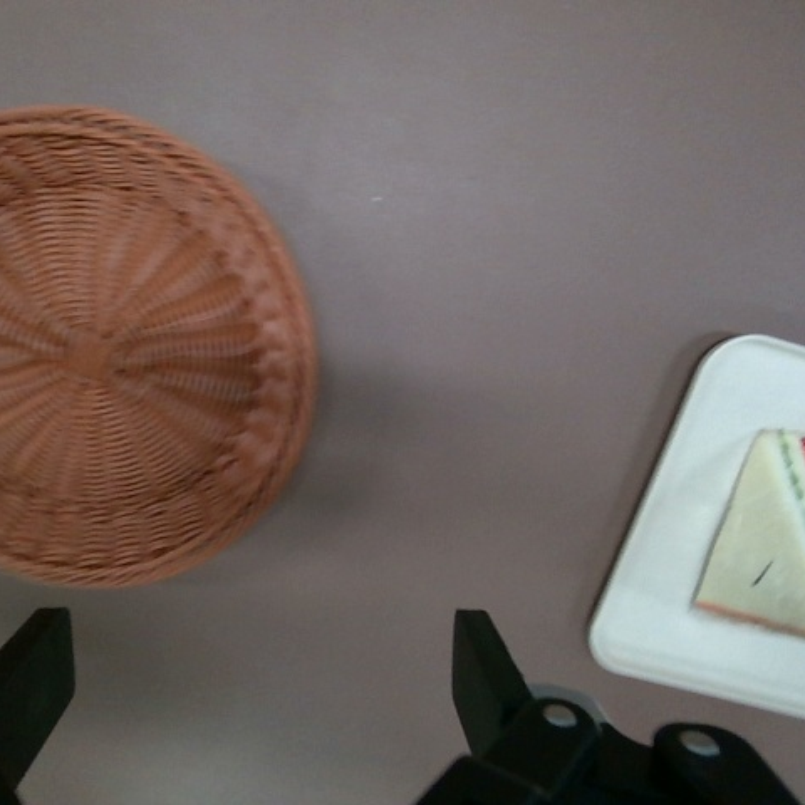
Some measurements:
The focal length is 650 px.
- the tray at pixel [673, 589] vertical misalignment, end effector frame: 13.1 centimetres down
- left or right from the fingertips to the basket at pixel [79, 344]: Left
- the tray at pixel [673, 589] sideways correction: 27.9 centimetres to the right
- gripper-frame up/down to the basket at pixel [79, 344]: 5.1 centimetres up
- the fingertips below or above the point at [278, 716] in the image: Above
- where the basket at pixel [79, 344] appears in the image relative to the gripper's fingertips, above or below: Above
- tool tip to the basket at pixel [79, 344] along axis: 27.7 centimetres
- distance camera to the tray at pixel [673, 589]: 48.0 centimetres
